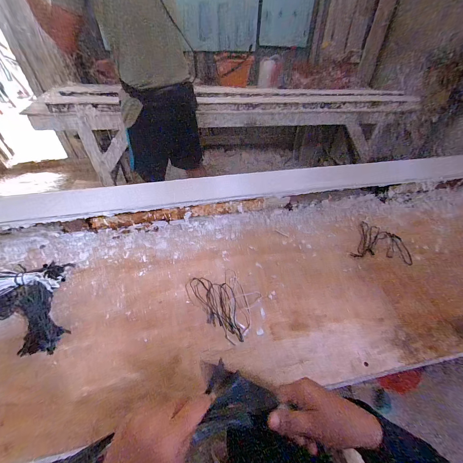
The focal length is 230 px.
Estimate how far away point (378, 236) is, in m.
0.620
